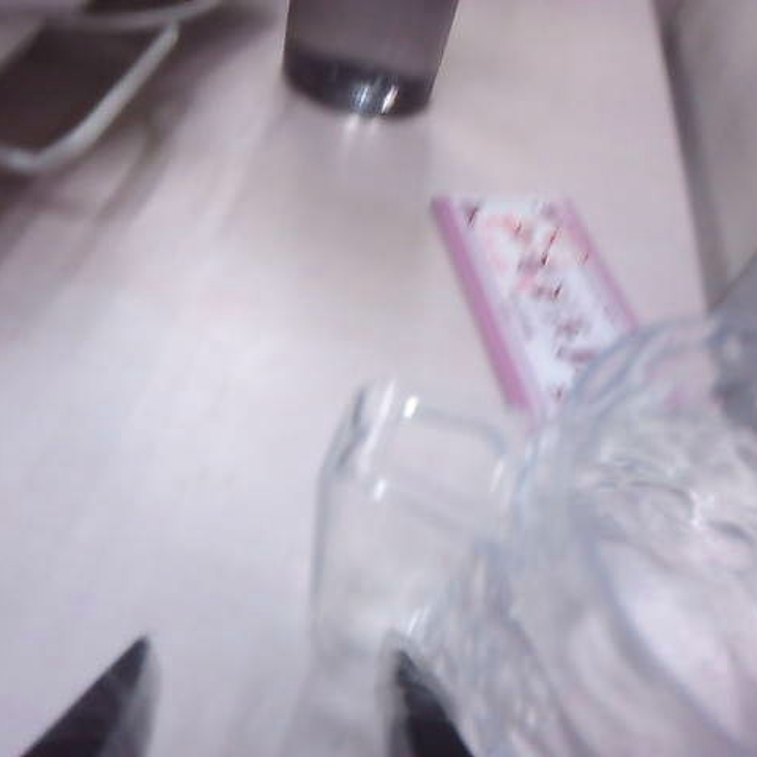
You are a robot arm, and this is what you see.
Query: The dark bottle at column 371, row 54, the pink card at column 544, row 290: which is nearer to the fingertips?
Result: The pink card.
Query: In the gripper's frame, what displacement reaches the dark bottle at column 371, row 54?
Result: Right by 2.1 cm / up by 5.3 cm / forward by 26.1 cm.
